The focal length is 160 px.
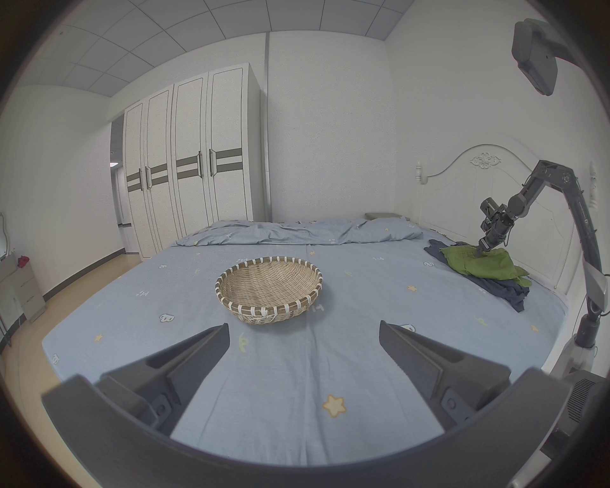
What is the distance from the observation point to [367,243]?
2.942 ft

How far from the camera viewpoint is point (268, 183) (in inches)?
69.70

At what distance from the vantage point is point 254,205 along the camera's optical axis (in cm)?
144.3

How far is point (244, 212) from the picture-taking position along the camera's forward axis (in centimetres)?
138.7

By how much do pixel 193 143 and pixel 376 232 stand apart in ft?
5.431

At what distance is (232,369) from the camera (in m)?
0.243

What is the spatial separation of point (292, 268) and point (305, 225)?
1.968 feet

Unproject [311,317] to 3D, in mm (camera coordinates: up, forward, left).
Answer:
(-177, 379, -15)

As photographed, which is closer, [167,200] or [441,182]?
[441,182]

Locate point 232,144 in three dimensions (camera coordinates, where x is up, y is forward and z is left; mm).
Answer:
(838, 1183, 604)

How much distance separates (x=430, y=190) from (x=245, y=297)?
60.89 inches

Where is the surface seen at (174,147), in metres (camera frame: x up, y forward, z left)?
(0.897, 1.131, 1.201)

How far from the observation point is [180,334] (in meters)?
0.302

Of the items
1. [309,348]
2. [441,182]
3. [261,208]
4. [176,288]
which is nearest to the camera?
[309,348]

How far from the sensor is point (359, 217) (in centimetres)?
191.6

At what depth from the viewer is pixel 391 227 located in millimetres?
976

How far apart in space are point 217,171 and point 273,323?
4.525 feet

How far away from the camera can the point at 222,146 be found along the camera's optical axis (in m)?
1.180

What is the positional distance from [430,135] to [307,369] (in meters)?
1.765

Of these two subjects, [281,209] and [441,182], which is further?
[281,209]

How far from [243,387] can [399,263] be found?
2.226ft

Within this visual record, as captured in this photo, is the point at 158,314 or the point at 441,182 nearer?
the point at 158,314

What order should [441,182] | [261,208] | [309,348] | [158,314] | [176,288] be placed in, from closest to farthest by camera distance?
[309,348] < [158,314] < [176,288] < [441,182] < [261,208]
